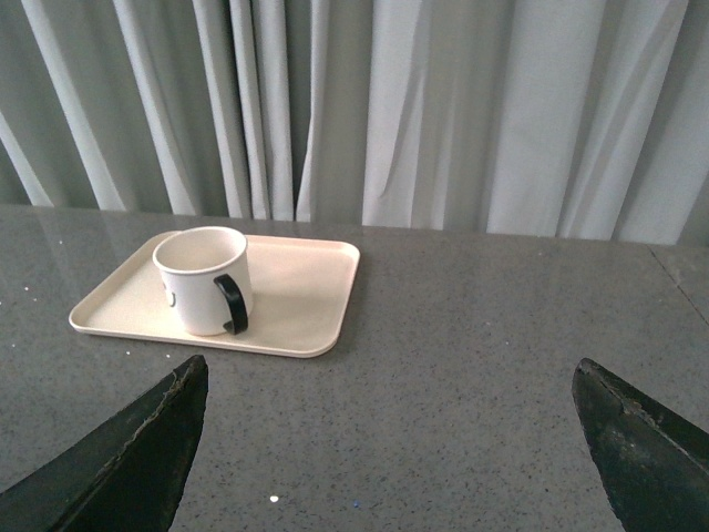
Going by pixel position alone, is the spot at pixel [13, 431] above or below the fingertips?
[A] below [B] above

[A] below

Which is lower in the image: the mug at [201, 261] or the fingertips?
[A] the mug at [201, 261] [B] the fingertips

[B] the fingertips

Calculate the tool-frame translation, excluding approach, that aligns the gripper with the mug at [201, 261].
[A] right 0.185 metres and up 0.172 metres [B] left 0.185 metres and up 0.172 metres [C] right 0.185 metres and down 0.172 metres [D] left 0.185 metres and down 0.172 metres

[D] left 0.185 metres and down 0.172 metres

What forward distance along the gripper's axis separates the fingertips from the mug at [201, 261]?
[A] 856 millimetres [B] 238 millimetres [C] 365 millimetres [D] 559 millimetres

[C] 365 millimetres

